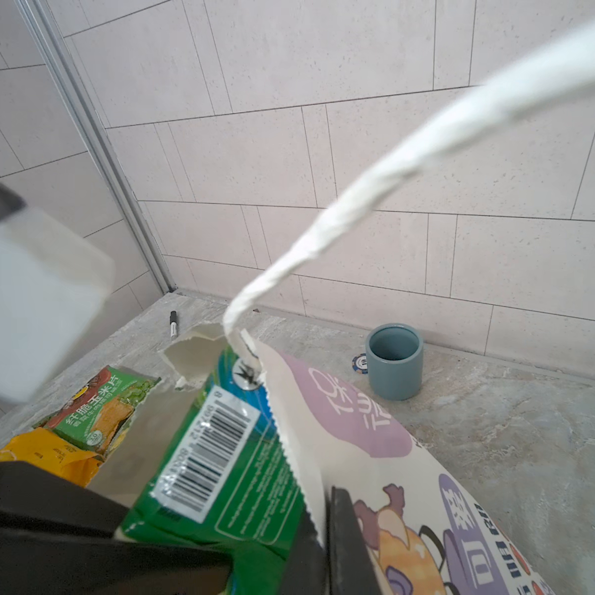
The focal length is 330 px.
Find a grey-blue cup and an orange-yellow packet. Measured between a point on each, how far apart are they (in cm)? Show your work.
Grey-blue cup: pixel (392, 343), depth ≈ 47.5 cm
Orange-yellow packet: pixel (38, 447), depth ≈ 43.5 cm
Offset in the image plane ≈ 48.4 cm
Depth offset = 47.5 - 43.5 = 4.0 cm
Total distance = sqrt(offset in the image plane^2 + depth offset^2) = sqrt(48.4^2 + 4.0^2) = 48.6 cm
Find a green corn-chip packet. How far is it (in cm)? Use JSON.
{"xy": [220, 499], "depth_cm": 10.7}
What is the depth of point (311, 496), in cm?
8.4
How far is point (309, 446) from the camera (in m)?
0.100
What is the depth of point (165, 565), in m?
0.102
